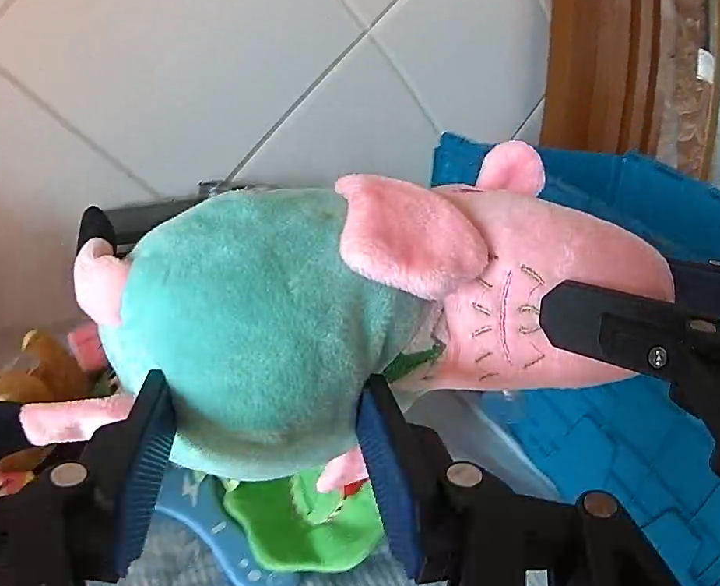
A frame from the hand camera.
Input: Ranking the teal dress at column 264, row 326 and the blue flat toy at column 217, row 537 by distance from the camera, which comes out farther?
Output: The blue flat toy
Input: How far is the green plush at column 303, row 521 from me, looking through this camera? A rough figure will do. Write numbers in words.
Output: Thirty-nine centimetres
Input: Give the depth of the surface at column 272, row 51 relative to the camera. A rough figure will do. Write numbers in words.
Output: Sixty-one centimetres
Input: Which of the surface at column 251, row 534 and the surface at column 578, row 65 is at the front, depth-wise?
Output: The surface at column 251, row 534
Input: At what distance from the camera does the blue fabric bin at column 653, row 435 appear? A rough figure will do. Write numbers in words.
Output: Thirty centimetres
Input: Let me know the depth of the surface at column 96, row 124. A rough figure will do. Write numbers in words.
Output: Fifty-two centimetres
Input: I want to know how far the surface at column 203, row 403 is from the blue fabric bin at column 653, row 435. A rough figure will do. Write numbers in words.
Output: Thirty-three centimetres
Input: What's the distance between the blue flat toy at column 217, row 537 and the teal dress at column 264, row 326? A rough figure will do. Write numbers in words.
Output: Thirty-five centimetres
